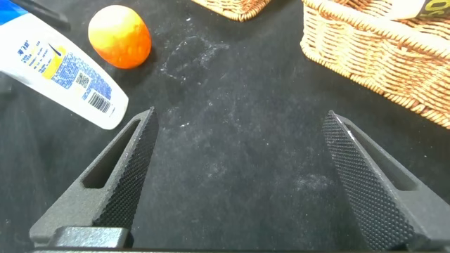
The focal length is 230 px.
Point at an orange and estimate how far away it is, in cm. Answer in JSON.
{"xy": [117, 31], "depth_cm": 27.4}
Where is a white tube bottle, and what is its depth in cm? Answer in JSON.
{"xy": [43, 60], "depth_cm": 20.1}
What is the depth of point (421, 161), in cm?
16.9
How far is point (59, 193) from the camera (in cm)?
26.5
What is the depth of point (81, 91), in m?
0.236
